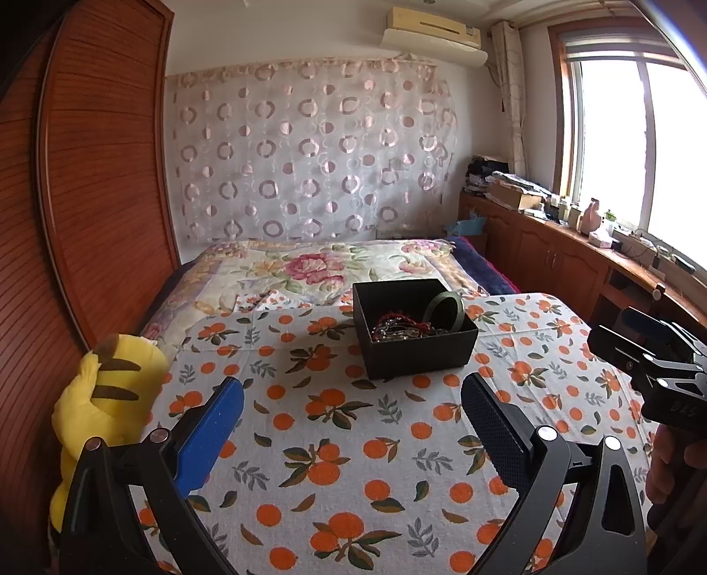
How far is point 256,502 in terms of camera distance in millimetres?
170

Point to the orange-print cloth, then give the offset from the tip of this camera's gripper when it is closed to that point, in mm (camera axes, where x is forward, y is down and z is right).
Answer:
(336, 442), offset (99, 98, -15)

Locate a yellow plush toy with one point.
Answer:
(97,398)

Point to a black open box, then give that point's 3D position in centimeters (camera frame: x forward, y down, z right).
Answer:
[416, 330], at (32.8, 3.6, 7.8)

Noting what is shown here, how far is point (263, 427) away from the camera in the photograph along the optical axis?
0.784 feet

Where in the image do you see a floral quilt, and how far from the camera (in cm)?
(309, 270), 117.9 cm

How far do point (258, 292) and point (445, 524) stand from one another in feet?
3.227

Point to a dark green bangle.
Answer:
(444,310)

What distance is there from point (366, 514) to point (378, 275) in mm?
1013

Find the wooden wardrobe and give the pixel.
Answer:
[102, 177]

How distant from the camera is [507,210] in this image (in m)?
1.588

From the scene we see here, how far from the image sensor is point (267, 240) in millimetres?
2096

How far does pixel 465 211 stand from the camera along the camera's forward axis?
209.6 cm

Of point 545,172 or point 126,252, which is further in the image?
point 545,172

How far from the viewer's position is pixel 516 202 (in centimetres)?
150.9

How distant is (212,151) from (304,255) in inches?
50.71

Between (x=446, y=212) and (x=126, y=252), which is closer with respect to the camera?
(x=126, y=252)

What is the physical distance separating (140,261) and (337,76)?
5.992 feet

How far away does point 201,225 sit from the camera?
191.4 cm

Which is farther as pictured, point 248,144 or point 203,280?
point 248,144

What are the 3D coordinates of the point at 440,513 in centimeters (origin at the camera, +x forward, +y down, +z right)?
(16.3, 17.3, 7.1)

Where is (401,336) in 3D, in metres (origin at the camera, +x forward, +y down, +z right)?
(0.314, 0.042, 0.056)

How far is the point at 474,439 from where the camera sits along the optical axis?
0.223 metres
